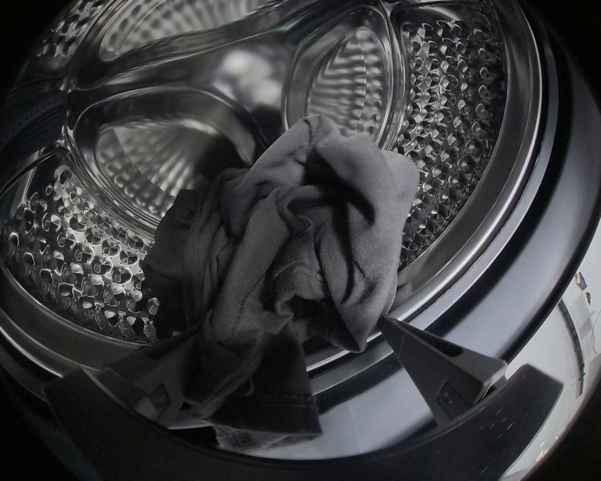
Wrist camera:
Weighing pixel column 158, row 244 against pixel column 226, row 128 for camera distance, the nearer is pixel column 158, row 244.
Weighing pixel column 202, row 126 against pixel column 213, row 174 for camera distance, the nearer is pixel column 202, row 126.
Looking through the camera, pixel column 172, row 151 is about 14.7 centimeters away.
The depth of pixel column 294, row 105 is 15.0 centimeters.
